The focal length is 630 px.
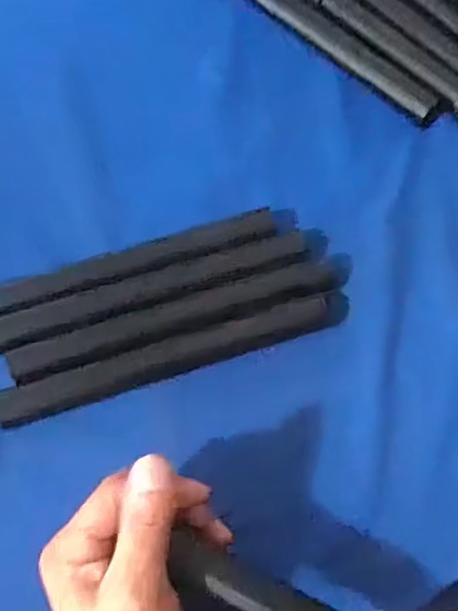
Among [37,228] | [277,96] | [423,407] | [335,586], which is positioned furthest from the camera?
[277,96]

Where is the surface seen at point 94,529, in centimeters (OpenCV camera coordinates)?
(-6.3, 10.4, 28.4)

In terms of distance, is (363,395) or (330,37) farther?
(330,37)

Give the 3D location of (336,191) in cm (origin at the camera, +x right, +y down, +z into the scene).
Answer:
(8.2, -8.5, 49.0)

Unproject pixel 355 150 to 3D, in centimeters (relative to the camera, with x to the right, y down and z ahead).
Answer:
(10.0, -12.0, 51.0)

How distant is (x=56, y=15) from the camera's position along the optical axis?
60.2cm

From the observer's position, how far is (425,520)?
365 millimetres

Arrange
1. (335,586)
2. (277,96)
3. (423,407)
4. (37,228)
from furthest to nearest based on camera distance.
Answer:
(277,96) → (37,228) → (423,407) → (335,586)

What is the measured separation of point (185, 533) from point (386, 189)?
0.303m

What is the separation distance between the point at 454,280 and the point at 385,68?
0.193 metres

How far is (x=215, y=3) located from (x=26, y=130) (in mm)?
200

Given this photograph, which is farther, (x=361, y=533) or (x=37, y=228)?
(x=37, y=228)

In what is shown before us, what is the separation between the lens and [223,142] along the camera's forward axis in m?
0.529

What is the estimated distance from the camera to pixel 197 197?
1.657ft

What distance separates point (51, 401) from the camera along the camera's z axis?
0.402 meters

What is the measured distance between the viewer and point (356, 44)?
542 mm

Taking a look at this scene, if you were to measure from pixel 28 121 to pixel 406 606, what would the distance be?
459 mm

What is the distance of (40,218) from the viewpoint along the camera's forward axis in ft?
1.611

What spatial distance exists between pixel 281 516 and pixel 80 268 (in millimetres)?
222

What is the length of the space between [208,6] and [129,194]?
201 millimetres

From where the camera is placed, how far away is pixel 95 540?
0.282m

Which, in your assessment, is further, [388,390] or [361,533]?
[388,390]

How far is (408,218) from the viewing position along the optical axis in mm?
469
